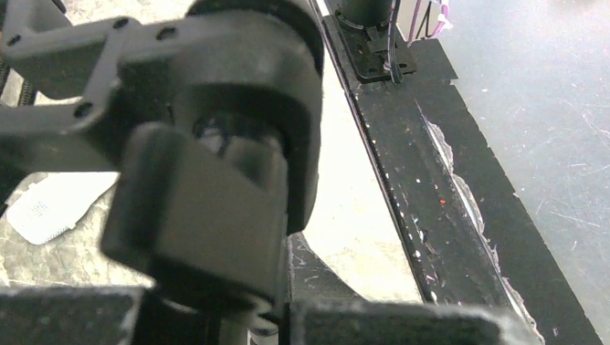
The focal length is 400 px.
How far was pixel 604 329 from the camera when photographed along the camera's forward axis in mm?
327

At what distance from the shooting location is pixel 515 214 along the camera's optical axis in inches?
14.67

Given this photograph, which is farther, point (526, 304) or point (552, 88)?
point (552, 88)

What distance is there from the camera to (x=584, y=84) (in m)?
0.46

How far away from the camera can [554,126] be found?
429 mm

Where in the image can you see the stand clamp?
(210, 165)

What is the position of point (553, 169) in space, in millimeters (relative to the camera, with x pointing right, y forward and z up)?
(247, 402, 3)

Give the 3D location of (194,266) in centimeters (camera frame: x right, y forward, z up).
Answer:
(-1.4, 4.9, -1.2)

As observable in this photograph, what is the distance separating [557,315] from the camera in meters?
0.33

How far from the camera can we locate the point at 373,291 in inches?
13.21

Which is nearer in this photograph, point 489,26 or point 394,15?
point 394,15

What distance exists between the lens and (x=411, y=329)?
34 mm

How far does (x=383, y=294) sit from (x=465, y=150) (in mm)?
174

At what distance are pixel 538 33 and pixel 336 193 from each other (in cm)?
34.4

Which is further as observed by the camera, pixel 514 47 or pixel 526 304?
pixel 514 47

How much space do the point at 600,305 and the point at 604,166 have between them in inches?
5.77

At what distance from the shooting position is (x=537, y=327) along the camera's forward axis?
323 mm

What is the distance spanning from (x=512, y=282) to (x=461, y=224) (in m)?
0.06
